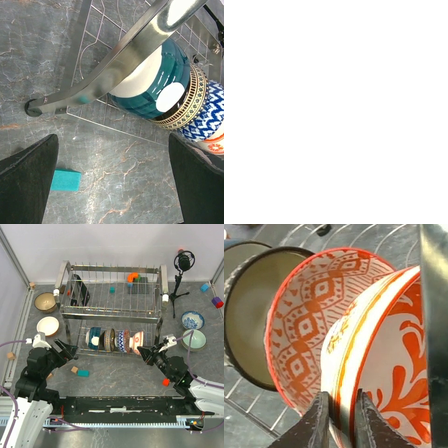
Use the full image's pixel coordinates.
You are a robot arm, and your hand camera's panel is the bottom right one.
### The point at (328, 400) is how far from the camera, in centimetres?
about 13.2 cm

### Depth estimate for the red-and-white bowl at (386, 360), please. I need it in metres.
about 0.186 m

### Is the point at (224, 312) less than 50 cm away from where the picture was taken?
yes

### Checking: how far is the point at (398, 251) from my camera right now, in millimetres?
about 404 mm

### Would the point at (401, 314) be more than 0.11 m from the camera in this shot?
yes

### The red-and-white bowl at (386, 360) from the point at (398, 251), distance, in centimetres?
about 24.8 cm

